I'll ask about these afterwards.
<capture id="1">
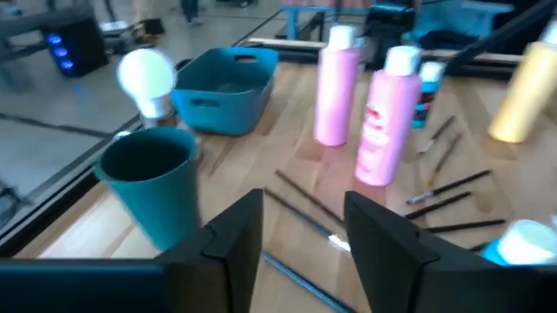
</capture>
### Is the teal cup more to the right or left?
left

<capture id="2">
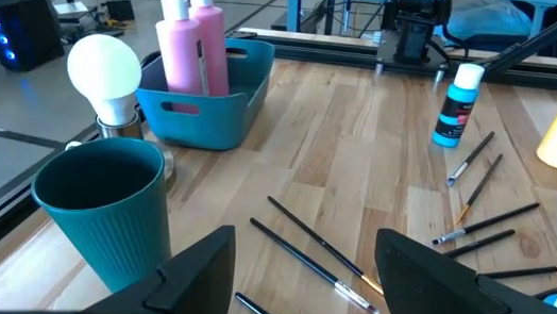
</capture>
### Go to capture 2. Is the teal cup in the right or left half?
left

